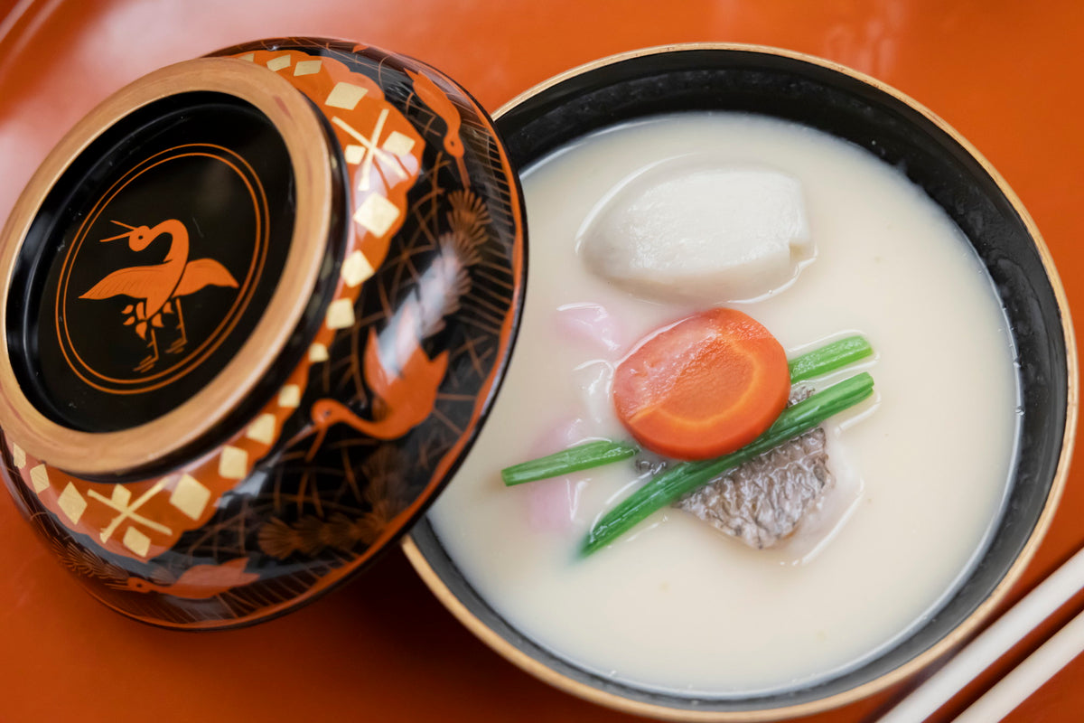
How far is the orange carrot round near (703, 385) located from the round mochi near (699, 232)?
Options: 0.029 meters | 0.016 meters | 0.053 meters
0.029 meters
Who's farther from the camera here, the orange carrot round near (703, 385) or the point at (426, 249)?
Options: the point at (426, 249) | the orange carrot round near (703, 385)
the orange carrot round near (703, 385)
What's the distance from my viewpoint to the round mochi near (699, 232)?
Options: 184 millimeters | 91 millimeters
184 millimeters
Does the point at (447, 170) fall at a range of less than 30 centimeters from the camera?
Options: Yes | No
Yes
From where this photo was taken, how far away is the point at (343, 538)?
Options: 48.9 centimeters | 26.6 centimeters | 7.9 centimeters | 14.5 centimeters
14.5 centimeters
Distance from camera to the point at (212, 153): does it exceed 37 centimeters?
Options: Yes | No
No
